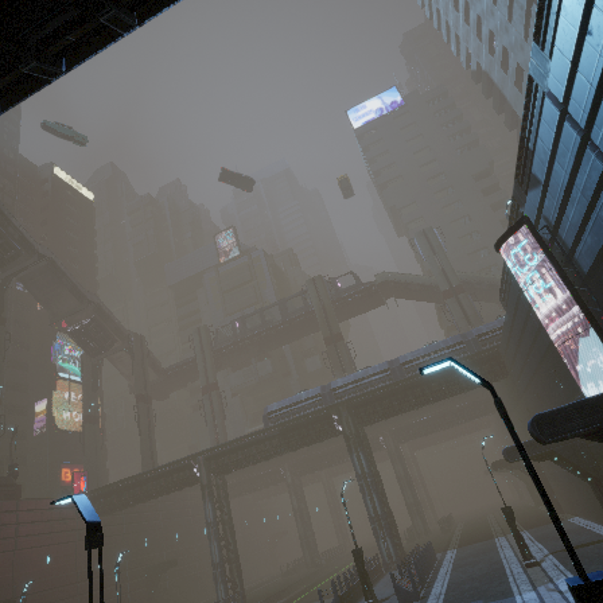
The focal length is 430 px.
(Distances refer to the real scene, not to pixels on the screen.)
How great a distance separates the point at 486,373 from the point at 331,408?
1229 centimetres

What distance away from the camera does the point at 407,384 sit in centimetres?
3383

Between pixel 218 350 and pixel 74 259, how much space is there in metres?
31.4

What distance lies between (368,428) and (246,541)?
3041cm

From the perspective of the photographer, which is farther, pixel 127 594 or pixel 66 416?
pixel 66 416

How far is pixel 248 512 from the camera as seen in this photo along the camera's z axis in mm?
67502

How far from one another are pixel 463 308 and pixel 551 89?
119ft

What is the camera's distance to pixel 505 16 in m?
41.5

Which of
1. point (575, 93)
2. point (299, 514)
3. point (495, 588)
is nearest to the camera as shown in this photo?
point (575, 93)

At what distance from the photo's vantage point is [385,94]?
7863 cm

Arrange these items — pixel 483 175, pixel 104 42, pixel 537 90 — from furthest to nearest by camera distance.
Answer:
pixel 483 175 → pixel 537 90 → pixel 104 42

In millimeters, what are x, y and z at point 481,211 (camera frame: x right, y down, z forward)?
(26559, -13255, 64186)

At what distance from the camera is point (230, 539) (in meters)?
37.3

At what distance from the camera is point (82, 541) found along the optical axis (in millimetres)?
38718

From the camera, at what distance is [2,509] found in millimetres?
33037

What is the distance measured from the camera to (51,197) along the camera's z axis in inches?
2733

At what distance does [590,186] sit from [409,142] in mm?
68475

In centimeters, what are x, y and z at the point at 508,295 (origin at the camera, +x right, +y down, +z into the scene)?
(1185, -35, 2493)

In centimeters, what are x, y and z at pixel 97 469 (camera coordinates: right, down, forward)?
(-2332, 1914, 4885)

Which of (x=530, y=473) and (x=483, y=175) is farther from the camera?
(x=483, y=175)

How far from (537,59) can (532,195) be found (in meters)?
4.49

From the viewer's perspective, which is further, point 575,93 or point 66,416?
point 66,416

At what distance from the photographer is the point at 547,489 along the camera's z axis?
3514 cm
